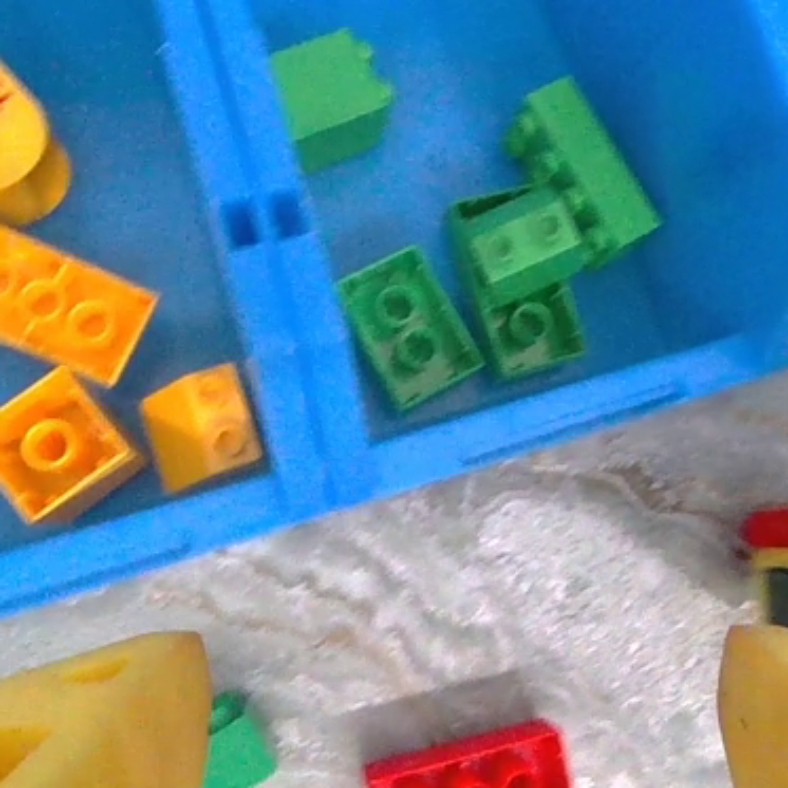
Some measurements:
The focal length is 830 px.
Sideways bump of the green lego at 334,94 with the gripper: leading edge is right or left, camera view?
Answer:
left
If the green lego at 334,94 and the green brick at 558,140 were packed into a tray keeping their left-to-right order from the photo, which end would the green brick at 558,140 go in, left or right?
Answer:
right
